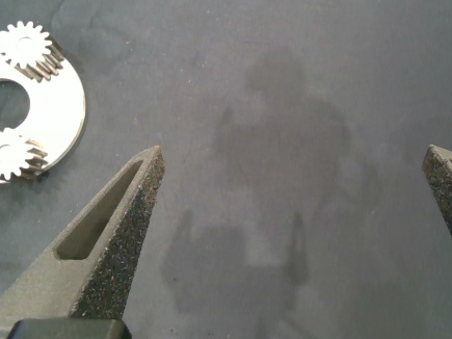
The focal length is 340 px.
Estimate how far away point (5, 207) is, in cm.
29.4
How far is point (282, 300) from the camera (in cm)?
31.4
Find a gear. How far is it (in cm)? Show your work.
Pixel: (32, 52)
Edge pixels: (19, 69), (45, 32)
Apparent span = √((45 - 19)² + (69 - 32)²) = 45 px
True span ≈ 4.0 cm
Distance = focal length × true span / apparent span = 340 × 4.0 / 45 = 30.2 cm
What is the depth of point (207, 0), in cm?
34.6
